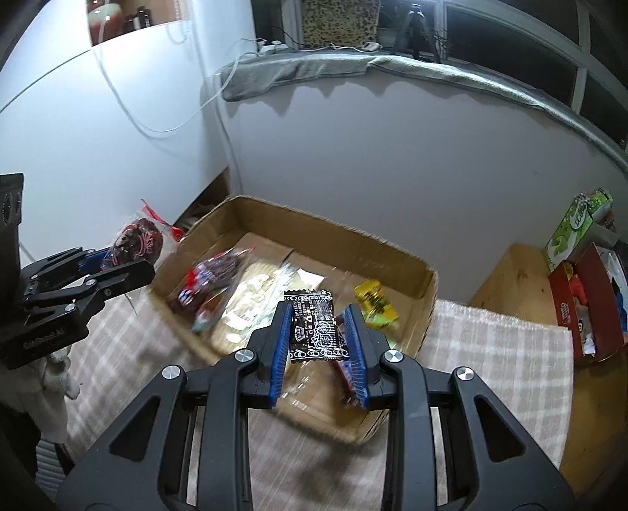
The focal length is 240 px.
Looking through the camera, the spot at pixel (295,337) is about 111 mm away.
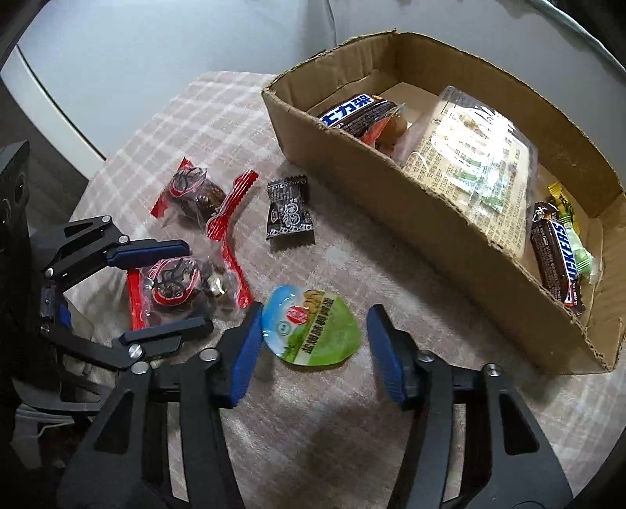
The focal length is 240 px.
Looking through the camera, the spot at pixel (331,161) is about 119 mm away.
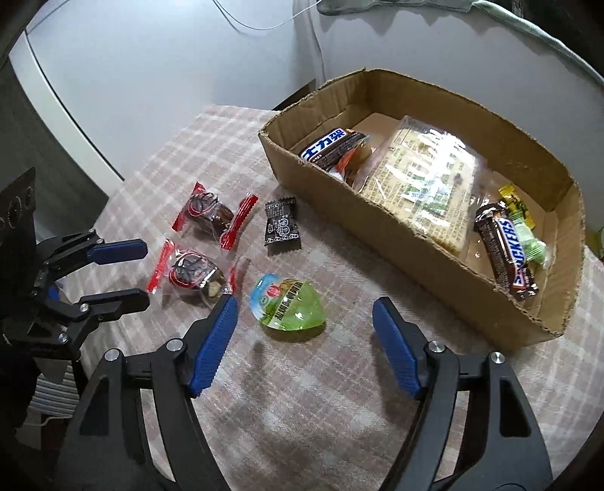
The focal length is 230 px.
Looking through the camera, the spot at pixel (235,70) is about 405 mm away.
